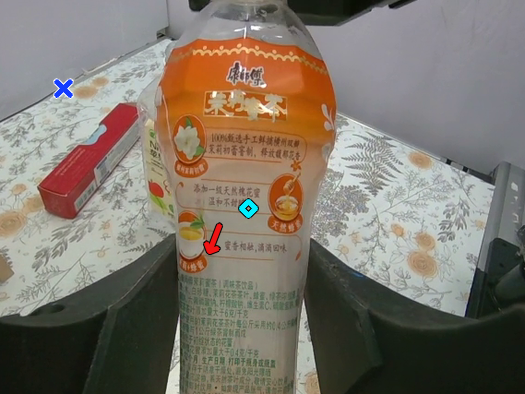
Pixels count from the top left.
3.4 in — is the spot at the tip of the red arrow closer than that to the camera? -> no
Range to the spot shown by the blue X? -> Around 25.2 in.
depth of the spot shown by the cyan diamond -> I'd say 4.1 in.
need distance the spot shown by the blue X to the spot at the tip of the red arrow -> Roughly 26.4 in.
